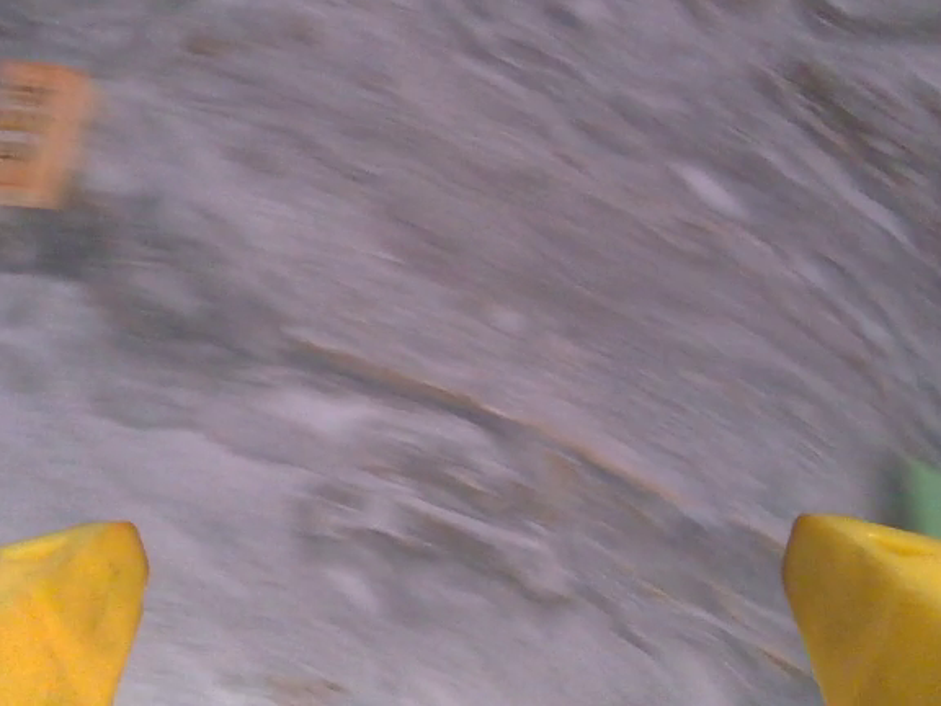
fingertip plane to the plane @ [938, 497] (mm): 130
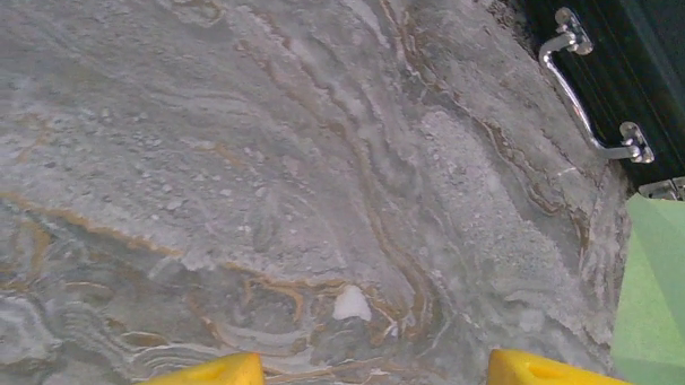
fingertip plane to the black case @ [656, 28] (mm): 240
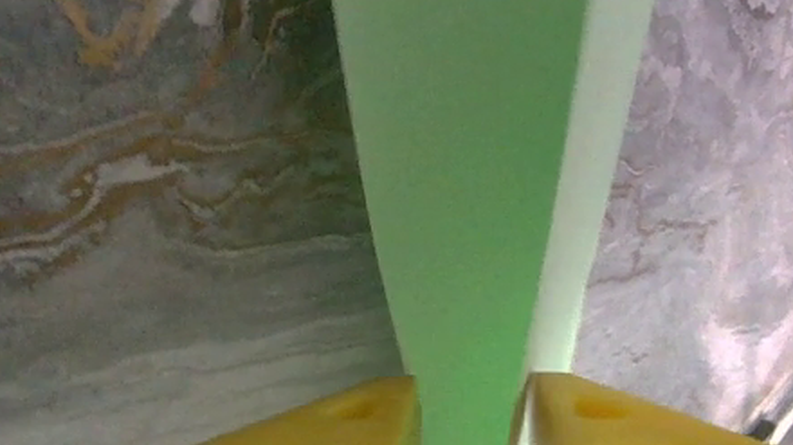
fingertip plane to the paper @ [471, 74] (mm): 27
